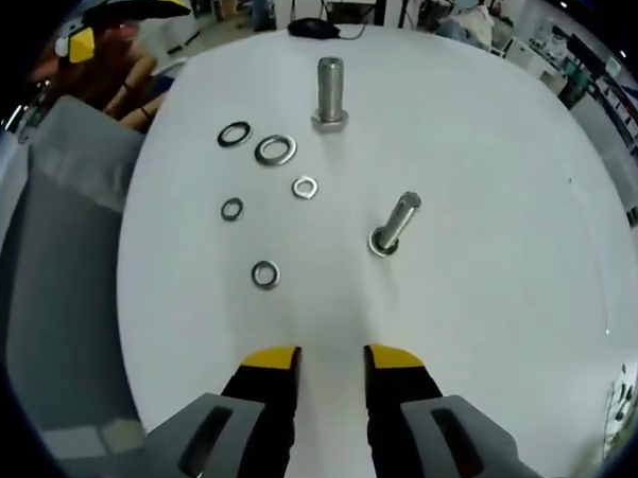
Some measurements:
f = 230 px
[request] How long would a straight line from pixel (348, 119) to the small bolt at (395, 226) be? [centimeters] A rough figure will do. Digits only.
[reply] 14
